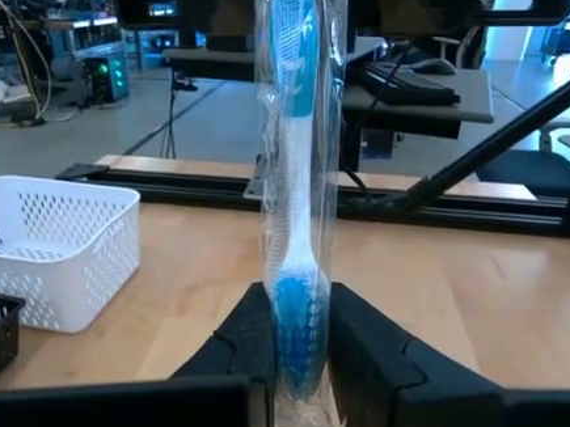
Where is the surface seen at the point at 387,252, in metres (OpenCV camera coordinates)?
(0.123, 0.047, 0.521)

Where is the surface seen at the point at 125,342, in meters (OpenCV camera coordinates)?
(-0.143, 0.115, 0.368)

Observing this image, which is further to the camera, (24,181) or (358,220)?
(358,220)

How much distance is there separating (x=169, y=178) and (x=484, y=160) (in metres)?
0.441

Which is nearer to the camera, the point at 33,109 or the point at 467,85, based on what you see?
the point at 467,85

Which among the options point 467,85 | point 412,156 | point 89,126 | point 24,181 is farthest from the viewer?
point 89,126

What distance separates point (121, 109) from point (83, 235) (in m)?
4.264

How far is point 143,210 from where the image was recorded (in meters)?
0.596

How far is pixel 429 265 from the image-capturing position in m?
0.501

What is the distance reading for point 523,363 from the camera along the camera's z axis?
0.369 meters

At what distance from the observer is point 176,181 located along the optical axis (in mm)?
651

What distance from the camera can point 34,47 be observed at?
383.9 cm

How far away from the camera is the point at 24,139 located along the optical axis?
3.440m

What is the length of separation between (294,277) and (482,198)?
602 millimetres

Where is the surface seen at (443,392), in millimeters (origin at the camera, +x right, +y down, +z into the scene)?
(21, 24, 57)

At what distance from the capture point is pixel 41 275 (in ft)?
1.083

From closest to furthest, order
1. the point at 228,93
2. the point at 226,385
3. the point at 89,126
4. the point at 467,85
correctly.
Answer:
the point at 226,385
the point at 467,85
the point at 89,126
the point at 228,93

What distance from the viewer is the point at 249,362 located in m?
0.065

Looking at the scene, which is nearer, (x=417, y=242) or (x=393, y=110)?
(x=417, y=242)

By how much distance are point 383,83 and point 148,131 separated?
10.192 feet

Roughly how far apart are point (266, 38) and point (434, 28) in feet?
0.279

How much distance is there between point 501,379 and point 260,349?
355mm

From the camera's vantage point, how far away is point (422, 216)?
58.1 cm
